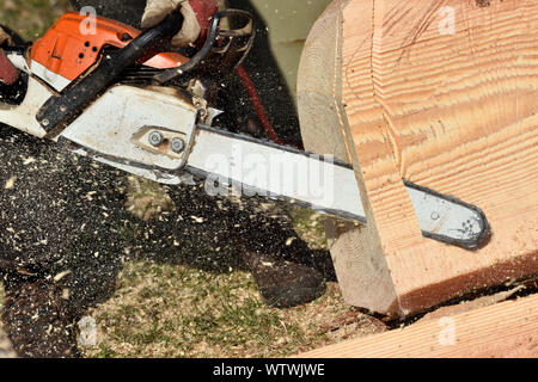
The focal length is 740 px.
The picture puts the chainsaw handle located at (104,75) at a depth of 3.5 ft.
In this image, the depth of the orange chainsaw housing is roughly 3.7 ft.
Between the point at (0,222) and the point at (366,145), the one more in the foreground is the point at (366,145).
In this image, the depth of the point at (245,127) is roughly 4.5 ft.
